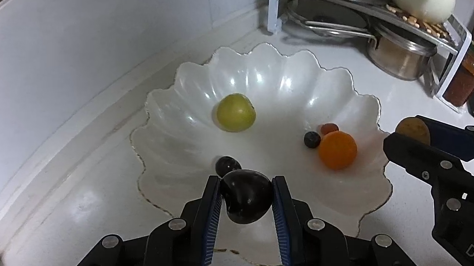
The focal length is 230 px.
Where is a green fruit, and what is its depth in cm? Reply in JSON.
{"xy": [235, 113], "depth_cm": 26.4}
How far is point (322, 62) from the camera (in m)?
0.411
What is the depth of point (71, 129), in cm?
24.4
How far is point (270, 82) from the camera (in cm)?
32.0
